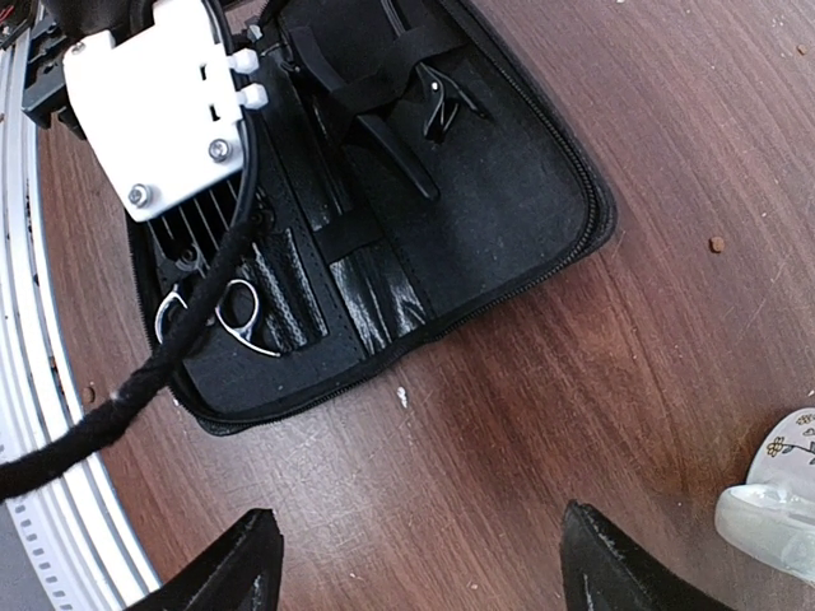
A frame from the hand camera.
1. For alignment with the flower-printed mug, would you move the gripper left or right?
right
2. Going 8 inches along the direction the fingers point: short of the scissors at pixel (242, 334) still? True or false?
false
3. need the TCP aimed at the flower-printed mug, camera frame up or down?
down
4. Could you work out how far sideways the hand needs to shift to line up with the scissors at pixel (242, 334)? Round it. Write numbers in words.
left: three inches
